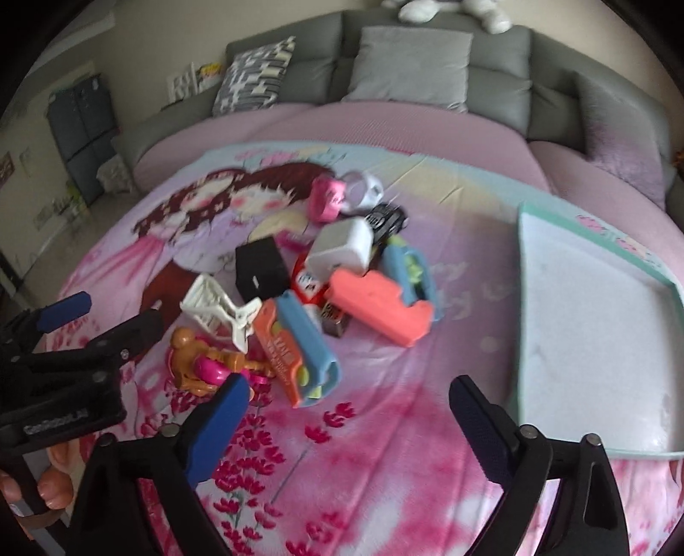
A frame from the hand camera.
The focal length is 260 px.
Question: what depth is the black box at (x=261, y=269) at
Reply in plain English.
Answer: That's 192mm.

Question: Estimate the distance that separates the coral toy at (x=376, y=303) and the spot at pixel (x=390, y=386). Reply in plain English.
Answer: Looks like 52mm.

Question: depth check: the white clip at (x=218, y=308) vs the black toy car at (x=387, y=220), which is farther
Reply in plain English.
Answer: The black toy car, I'd say.

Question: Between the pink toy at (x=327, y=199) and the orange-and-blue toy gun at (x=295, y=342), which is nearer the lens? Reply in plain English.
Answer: The orange-and-blue toy gun, it seems.

